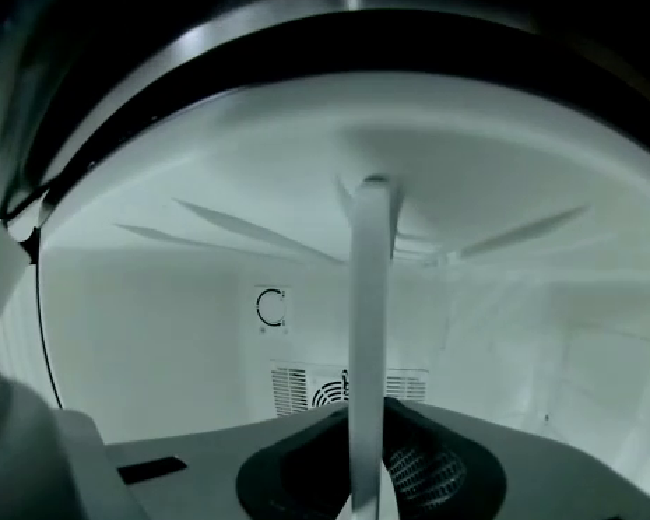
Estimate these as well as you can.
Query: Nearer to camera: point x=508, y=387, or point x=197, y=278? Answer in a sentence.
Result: It's point x=508, y=387.
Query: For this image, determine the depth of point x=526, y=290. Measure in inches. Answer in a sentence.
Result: Its depth is about 6.7 in.
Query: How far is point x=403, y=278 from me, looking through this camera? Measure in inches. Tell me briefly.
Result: 8.6 in from the camera.
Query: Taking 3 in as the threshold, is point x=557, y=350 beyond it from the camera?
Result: yes
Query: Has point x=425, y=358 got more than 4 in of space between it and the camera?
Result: yes
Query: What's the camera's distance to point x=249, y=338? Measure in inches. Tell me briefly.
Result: Maybe 10.4 in.
